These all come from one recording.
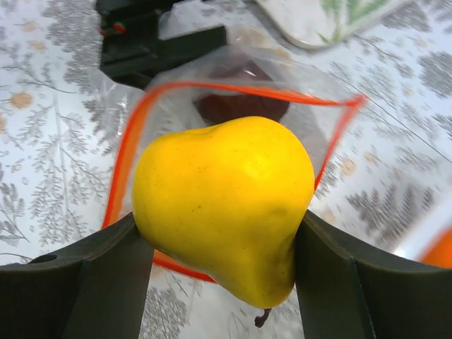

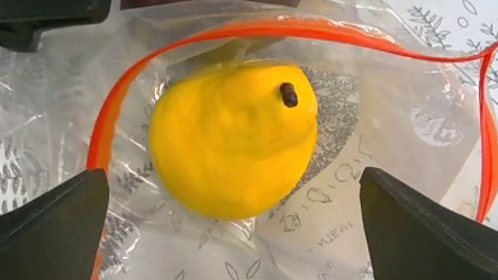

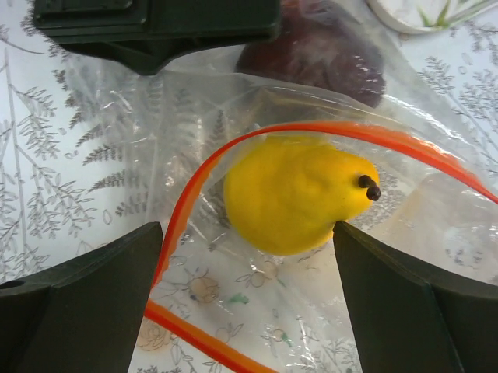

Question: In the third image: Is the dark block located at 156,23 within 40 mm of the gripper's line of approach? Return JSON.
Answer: {"answer": false}

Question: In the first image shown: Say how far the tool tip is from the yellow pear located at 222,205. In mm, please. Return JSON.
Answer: {"answer_mm": 54}

